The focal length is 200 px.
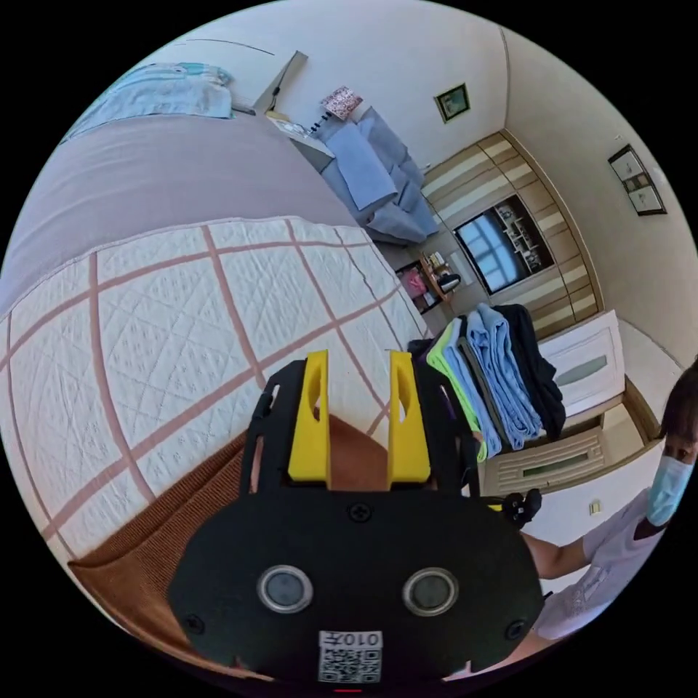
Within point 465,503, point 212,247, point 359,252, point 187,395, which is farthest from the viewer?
point 359,252

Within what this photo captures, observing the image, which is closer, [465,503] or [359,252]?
[465,503]

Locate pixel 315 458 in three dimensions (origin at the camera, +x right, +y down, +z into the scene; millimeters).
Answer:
(-13, 36, 67)

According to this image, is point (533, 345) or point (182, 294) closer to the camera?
point (182, 294)

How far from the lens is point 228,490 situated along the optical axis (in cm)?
16.3

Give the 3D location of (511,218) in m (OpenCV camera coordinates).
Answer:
(2.738, -2.347, 2.339)

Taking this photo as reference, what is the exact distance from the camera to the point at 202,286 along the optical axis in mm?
227

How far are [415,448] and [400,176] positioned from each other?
2805 millimetres

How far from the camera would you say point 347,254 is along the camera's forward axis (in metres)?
0.525

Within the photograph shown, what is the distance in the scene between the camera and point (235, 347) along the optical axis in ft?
0.782

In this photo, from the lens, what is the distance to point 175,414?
0.535 feet

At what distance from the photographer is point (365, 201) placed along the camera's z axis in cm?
125.3

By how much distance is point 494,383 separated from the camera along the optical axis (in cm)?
40.6

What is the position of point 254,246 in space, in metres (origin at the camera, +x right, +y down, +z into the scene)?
(-0.175, -0.198, 0.314)

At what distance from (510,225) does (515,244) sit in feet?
1.168

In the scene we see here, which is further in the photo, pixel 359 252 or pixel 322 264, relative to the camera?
pixel 359 252

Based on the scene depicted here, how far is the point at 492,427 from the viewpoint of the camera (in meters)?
0.426

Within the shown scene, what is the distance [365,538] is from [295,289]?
364mm

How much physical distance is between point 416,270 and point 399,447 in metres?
2.258

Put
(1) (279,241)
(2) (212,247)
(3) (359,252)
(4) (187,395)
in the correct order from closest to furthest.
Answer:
(4) (187,395) < (2) (212,247) < (1) (279,241) < (3) (359,252)

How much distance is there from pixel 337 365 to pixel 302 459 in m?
0.290

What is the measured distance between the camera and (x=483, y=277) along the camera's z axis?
3015mm

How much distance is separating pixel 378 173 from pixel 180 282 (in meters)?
1.582
